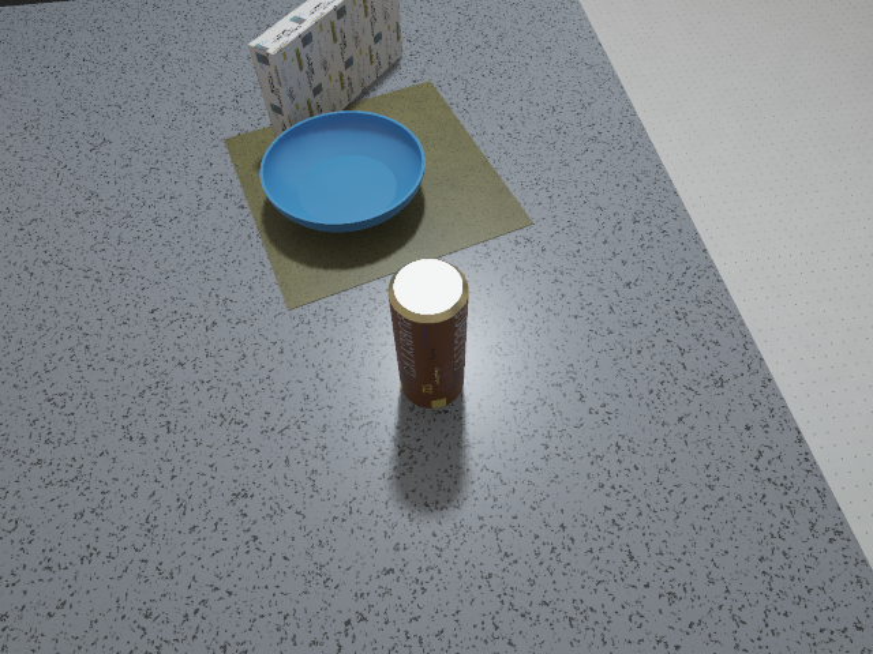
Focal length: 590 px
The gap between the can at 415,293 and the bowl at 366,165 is 13.0 centimeters.
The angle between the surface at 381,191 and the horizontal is 0°.
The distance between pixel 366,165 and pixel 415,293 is 29.6 centimeters.
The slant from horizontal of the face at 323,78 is 90°.
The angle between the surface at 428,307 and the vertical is 89°.
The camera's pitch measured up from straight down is 33°.
